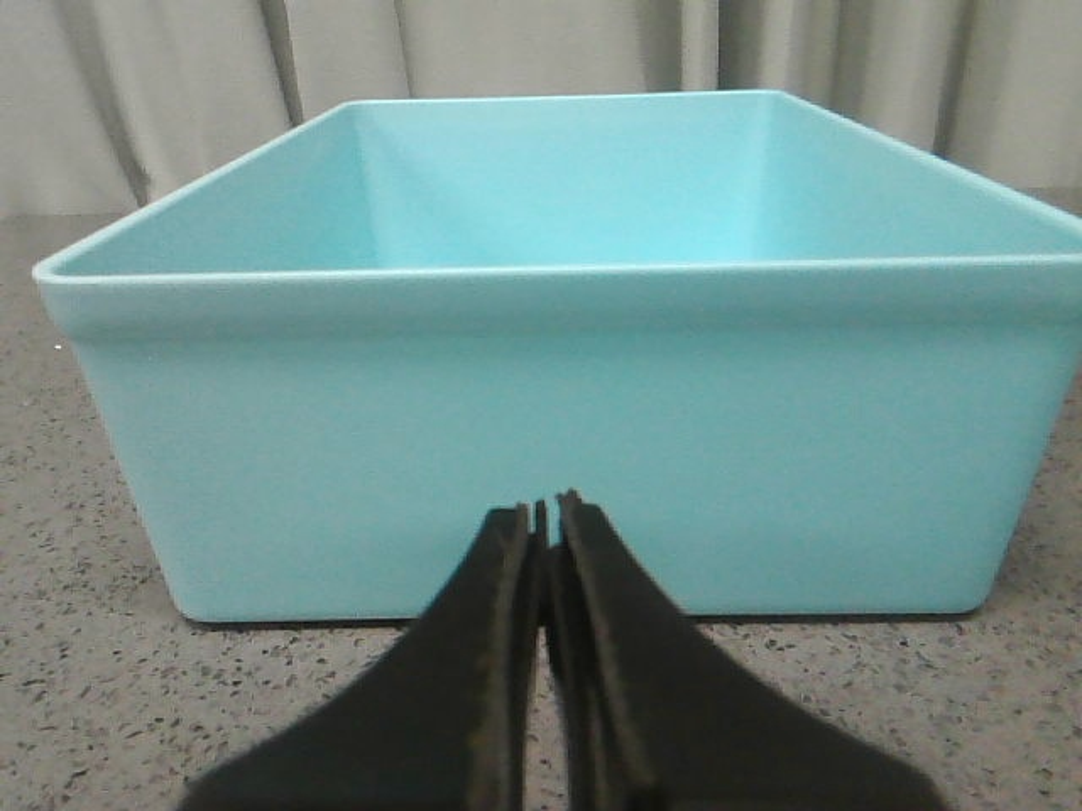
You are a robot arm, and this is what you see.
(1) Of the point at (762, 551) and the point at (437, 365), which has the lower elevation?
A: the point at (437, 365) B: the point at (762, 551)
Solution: B
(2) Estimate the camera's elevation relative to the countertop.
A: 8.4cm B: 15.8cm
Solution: B
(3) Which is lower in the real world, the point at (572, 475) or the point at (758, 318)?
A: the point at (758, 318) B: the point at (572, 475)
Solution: B
